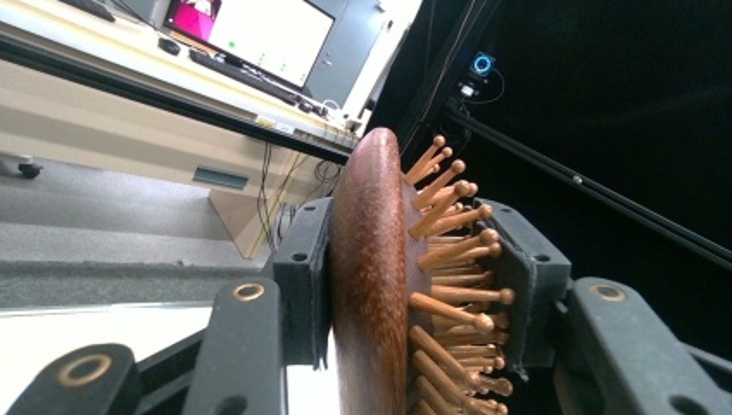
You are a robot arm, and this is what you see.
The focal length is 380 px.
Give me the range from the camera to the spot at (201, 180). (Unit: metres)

Approximately 1.44 m.

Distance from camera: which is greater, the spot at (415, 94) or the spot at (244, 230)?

The spot at (244, 230), by depth.

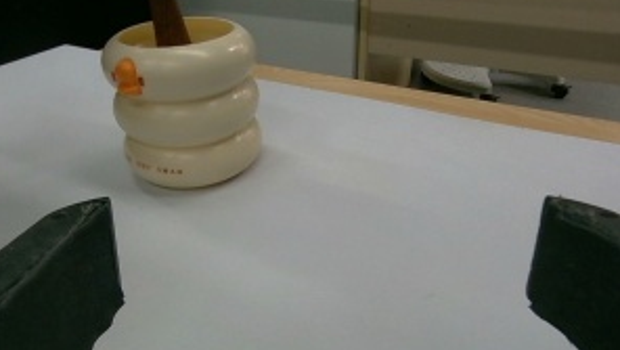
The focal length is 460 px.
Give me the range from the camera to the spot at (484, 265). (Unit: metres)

Approximately 0.25 m.

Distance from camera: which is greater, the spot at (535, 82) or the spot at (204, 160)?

The spot at (535, 82), by depth.

